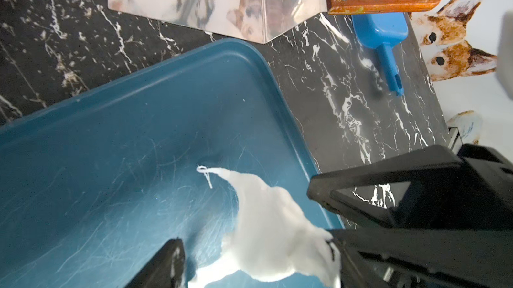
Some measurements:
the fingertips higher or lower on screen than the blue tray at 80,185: Lower
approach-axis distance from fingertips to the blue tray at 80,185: 1.5 in
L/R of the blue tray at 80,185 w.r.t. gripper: Left
